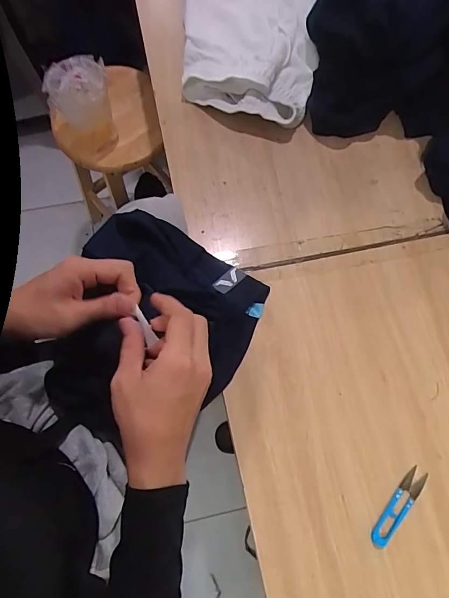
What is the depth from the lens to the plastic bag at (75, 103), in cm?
84.5
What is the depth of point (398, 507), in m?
0.539
